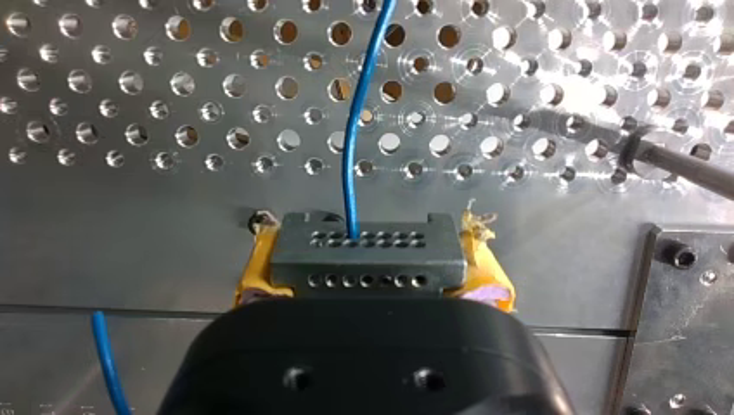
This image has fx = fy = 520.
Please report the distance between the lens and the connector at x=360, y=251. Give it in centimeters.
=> About 12.0 cm.
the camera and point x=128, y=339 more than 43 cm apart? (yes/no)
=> No.
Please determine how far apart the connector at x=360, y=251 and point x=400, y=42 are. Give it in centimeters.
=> About 10.4 cm.
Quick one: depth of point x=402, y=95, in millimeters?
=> About 199 mm.
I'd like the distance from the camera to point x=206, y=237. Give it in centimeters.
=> About 22.0 cm.
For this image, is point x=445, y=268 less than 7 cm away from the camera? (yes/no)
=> No.
